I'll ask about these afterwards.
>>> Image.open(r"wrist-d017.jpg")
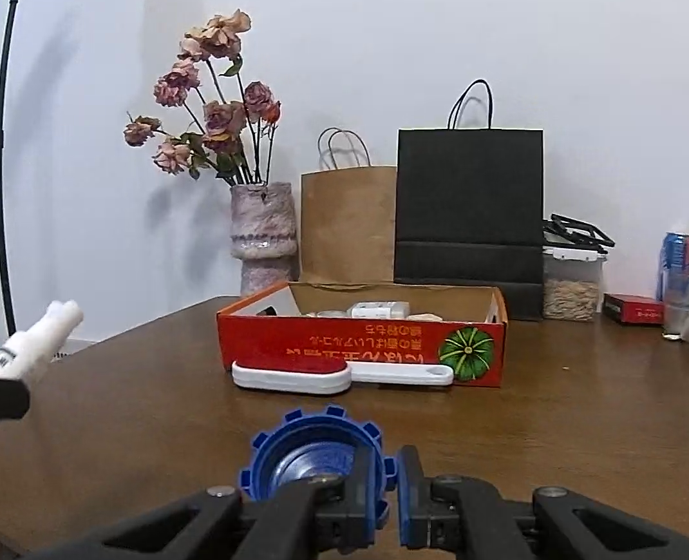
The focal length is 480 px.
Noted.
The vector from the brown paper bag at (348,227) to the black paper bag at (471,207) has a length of 24 cm.
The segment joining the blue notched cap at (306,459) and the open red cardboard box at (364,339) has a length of 36 cm.
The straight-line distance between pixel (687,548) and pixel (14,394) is 21 cm.
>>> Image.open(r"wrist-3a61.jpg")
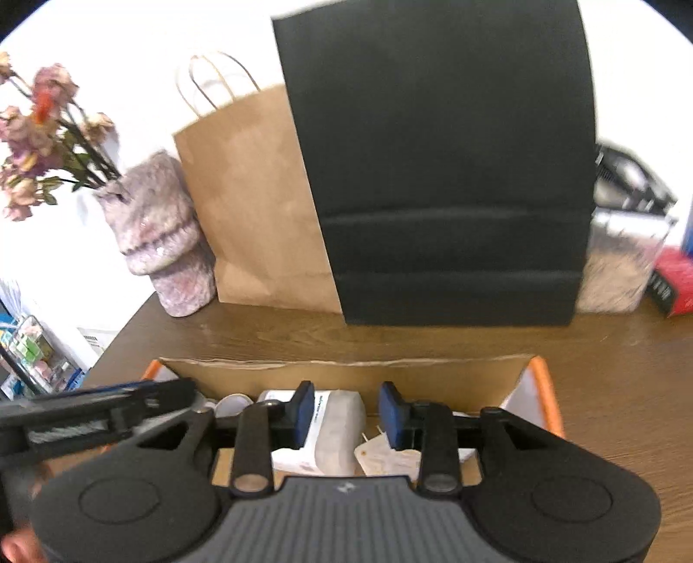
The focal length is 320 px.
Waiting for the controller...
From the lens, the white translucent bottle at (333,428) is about 22 cm away.
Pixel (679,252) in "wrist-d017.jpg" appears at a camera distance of 71 cm.
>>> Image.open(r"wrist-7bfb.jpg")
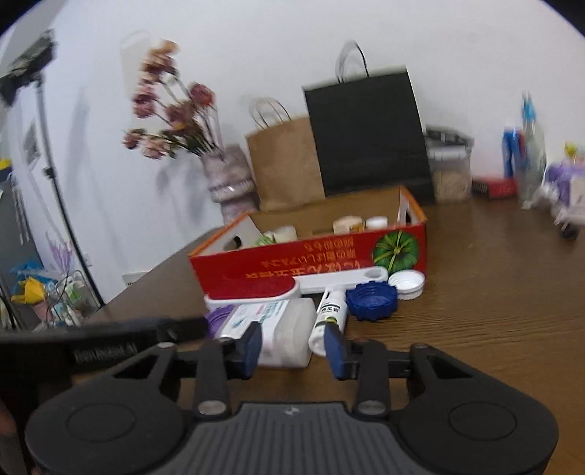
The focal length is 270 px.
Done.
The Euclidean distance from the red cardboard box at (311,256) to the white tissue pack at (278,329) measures 13 cm.
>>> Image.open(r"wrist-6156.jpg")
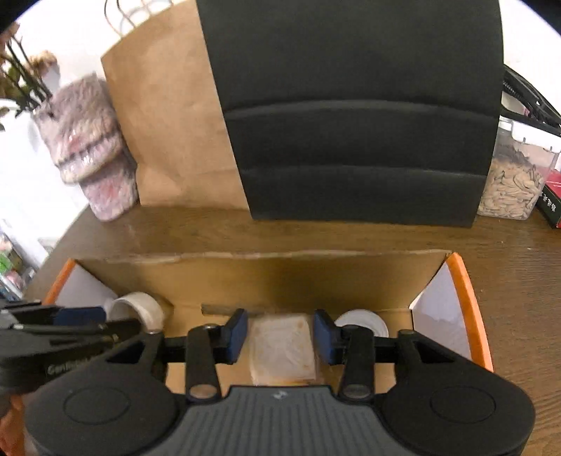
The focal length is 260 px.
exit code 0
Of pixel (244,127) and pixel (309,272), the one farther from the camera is pixel (244,127).
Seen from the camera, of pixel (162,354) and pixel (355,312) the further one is pixel (355,312).
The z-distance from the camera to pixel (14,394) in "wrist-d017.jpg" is 15 cm.
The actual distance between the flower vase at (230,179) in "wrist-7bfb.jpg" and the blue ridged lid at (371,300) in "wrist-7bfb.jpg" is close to 57 cm.
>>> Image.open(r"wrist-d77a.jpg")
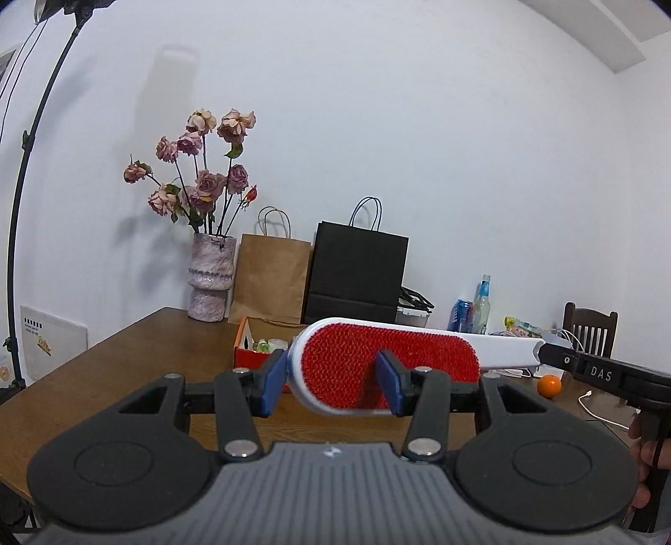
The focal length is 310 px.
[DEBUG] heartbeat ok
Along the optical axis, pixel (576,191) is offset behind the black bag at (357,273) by 20 cm.
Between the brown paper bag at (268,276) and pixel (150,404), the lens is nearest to pixel (150,404).
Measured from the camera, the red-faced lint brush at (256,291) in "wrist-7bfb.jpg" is 33 cm away.
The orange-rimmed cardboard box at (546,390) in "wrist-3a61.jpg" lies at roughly 17 cm from the camera.
